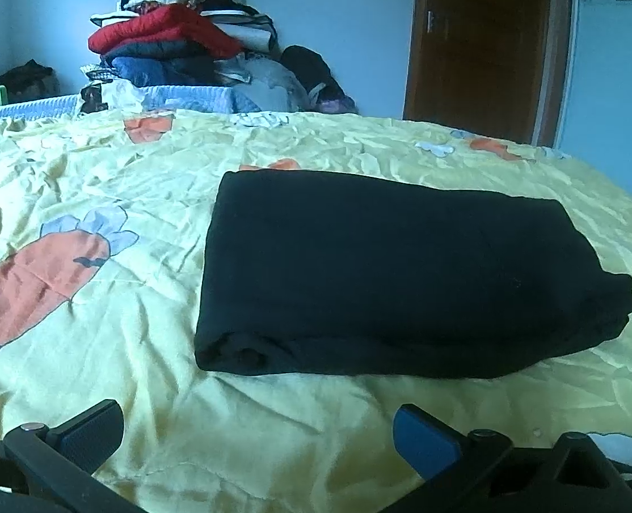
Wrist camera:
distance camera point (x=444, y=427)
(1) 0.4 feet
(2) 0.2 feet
(1) 0.4 feet
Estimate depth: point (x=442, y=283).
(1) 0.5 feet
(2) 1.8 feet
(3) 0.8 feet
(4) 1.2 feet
(3) 0.8 feet
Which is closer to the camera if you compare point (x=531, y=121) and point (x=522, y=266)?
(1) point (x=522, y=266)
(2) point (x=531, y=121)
(1) point (x=522, y=266)
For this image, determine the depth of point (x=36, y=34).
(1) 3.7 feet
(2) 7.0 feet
(2) 7.0 feet
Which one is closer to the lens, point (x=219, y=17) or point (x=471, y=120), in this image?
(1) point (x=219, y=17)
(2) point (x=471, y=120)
(1) point (x=219, y=17)
